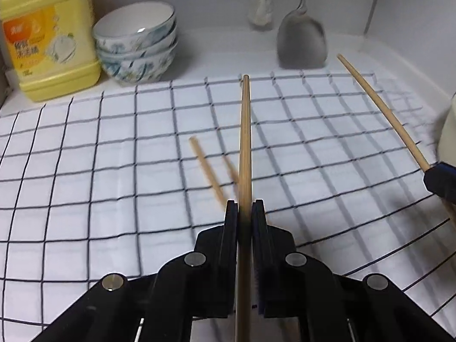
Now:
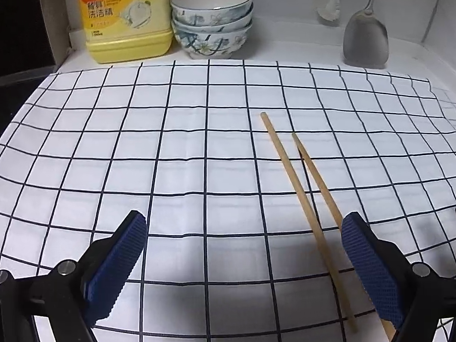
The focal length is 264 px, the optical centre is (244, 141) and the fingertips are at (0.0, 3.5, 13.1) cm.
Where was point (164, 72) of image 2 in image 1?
[92, 106]
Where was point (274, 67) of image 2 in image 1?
[203, 85]
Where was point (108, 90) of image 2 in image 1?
[42, 132]
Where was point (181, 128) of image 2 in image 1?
[111, 165]
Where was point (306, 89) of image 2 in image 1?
[238, 104]
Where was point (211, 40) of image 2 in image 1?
[135, 66]
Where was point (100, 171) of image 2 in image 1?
[40, 220]
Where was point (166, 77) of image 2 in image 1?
[95, 111]
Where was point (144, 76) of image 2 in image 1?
[74, 113]
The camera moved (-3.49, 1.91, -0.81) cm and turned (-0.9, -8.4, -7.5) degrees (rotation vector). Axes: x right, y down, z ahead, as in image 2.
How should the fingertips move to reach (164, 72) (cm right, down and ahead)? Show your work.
In image 1: (92, 106)
Lens distortion: too large to triangulate
Estimated depth ≈ 32.8 cm
Right of the camera ≈ -10.6 cm
Down from the camera ≈ -9.2 cm
Offset = (right, down, depth) - fingertips = (-10.6, -9.2, 32.8) - (0.0, 3.5, 13.1) = (-10.6, -12.7, 19.7) cm
Between the fingers? no
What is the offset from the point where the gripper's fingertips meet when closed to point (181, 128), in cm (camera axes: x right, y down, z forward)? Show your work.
In image 1: (111, 165)
Lens distortion: too large to triangulate
Estimated depth ≈ 27.5 cm
Right of the camera = (x - centre x) · depth / focal length = (181 - 244) · 27.5 / 264 = -6.6 cm
Down from the camera = (y - centre y) · depth / focal length = (128 - 141) · 27.5 / 264 = -1.4 cm
Offset = (right, down, depth) - fingertips = (-6.6, -1.4, 27.5) - (0.0, 3.5, 13.1) = (-6.6, -4.9, 14.4) cm
Between the fingers? no
